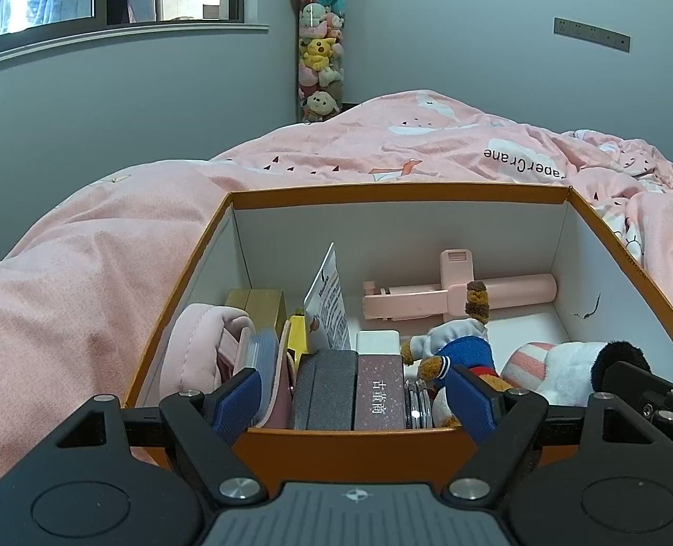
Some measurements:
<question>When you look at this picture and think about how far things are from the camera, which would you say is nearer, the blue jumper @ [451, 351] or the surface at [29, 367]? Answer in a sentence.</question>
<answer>Looking at the blue jumper @ [451, 351] and the surface at [29, 367], the camera sits closer to the surface at [29, 367].</answer>
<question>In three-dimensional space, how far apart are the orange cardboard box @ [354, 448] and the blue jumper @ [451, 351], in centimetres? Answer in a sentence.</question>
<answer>The orange cardboard box @ [354, 448] and the blue jumper @ [451, 351] sit about 12.0 centimetres from each other.</answer>
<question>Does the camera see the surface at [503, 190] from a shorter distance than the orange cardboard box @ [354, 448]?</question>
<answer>Nope.</answer>
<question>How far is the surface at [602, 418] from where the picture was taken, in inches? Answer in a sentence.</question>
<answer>The surface at [602, 418] lies at roughly 2.8 inches from the camera.</answer>
